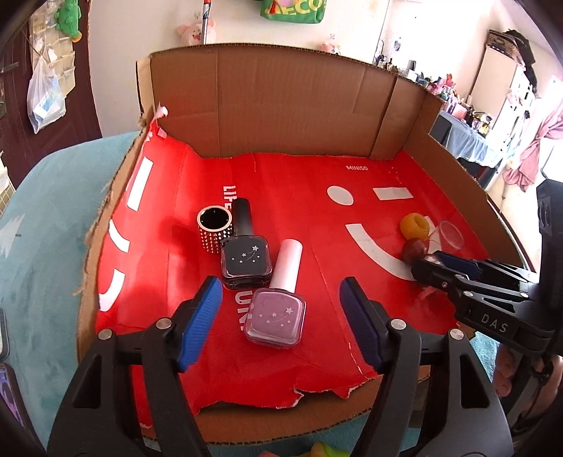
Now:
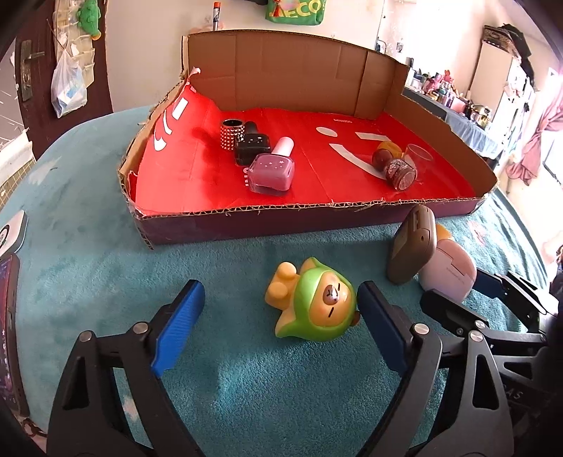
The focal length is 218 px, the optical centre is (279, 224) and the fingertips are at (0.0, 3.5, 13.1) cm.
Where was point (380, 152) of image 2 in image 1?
[411, 244]
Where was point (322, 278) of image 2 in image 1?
out of view
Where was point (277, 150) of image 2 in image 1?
[281, 274]
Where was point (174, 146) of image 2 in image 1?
[135, 274]
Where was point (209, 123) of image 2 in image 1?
[183, 196]
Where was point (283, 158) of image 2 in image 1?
[290, 300]
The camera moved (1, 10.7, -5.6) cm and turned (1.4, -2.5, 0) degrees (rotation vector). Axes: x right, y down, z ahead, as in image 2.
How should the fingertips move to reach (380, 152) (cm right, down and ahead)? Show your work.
Same point in image 1: (411, 244)
Lens distortion: too large to triangulate
Depth ≈ 22.0 cm
Right of the camera ≈ 11.5 cm
Down from the camera ≈ -8.2 cm
Offset = (right, down, depth) - fingertips = (11.5, -8.2, 22.0) - (0.0, 3.5, 13.1) = (11.5, -11.7, 8.9) cm
Would closing now pinch that exact spot? no
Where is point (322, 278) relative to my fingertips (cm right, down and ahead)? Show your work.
Same point in image 1: out of view, so can't triangulate
Depth ≈ 10.1 cm
Right of the camera = (x - centre x) * depth / focal length = (322 - 279) * 10.1 / 218 = 2.0 cm
Down from the camera = (y - centre y) * depth / focal length = (278 - 224) * 10.1 / 218 = 2.5 cm
Offset = (right, down, depth) - fingertips = (2.0, 2.5, 10.1) - (0.0, 3.5, 13.1) = (2.0, -1.0, -3.0) cm
Would closing now pinch that exact spot? maybe
